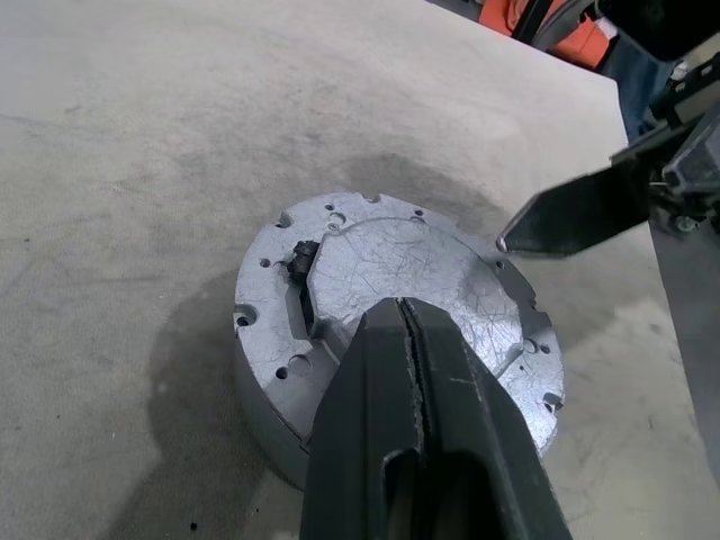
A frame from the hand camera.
Please tell me the depth of the surface at [615, 106] as seen from the camera. (Unit: cm) Tell me briefly. The camera is 39.2 cm from the surface at [615, 106].
Is it the case that the surface at [610, 90] lies farther from the camera than the surface at [548, 198]? (yes/no) Yes.
Range to the surface at [350, 93] in cm? Tell me briefly. Around 25.9 cm.
How far do you reckon the surface at [651, 326] is from the surface at [350, 93] in cm? Tell me briefly. Estimated: 20.0 cm.
